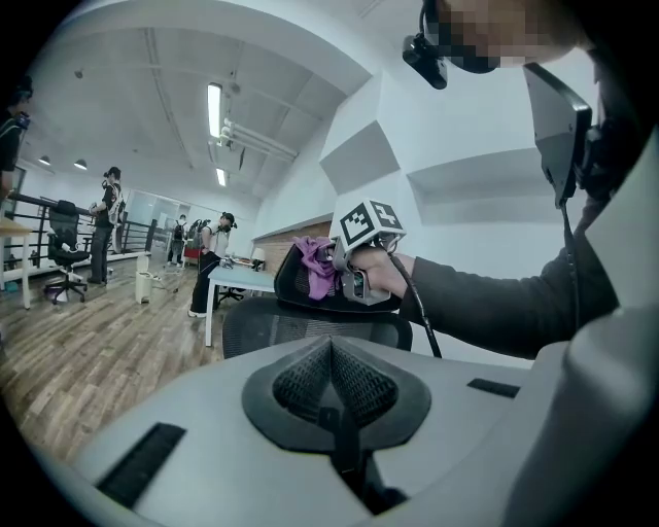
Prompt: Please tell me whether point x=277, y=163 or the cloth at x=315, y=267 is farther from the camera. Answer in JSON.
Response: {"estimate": "point x=277, y=163"}

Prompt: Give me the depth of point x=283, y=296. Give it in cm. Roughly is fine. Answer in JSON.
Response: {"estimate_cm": 32}

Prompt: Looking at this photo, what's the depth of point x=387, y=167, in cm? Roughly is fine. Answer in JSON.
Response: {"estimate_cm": 54}

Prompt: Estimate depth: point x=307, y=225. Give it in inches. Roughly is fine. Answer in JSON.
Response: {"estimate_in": 59}

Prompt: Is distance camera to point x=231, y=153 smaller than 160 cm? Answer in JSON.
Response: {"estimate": false}

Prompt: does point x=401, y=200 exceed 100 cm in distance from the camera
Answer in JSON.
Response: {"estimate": false}

